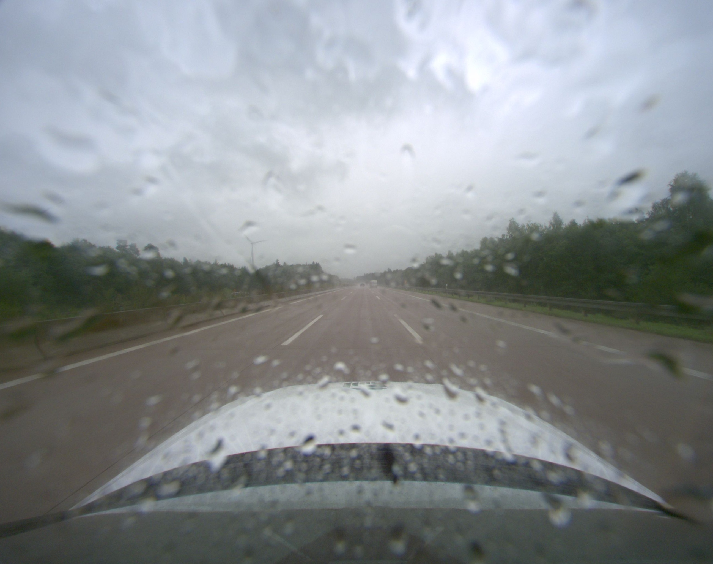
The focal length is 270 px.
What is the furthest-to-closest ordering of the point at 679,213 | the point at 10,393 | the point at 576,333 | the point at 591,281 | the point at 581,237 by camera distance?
the point at 679,213 > the point at 581,237 > the point at 591,281 > the point at 576,333 > the point at 10,393

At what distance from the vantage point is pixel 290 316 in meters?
12.4

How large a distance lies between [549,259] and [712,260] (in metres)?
13.4

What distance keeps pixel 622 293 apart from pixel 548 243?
34.5ft

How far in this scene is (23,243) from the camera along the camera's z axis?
43.1m

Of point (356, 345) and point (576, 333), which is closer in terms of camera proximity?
point (356, 345)

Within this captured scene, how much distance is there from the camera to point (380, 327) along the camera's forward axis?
900 centimetres

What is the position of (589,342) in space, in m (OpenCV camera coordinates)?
(5.49, 1.47, 6.42)

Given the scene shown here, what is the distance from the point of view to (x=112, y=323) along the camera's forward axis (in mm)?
7187

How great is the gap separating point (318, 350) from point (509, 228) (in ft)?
181

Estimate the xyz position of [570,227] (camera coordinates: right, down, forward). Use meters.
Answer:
(29.49, -7.38, 37.66)

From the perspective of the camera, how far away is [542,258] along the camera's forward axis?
40.2 meters

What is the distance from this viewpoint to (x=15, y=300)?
29.4 metres

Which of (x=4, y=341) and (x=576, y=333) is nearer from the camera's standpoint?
(x=4, y=341)

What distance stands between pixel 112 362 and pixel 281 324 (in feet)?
16.5

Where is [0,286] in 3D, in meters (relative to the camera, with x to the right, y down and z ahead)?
(-37.94, 0.66, 28.01)

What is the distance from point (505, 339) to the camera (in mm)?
6832

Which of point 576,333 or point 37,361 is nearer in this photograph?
point 37,361

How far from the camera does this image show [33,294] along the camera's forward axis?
30.4m

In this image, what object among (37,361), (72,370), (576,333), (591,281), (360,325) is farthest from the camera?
(591,281)

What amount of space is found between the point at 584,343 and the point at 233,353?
8165 mm

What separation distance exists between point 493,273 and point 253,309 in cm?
4776

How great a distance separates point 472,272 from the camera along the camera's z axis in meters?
58.4
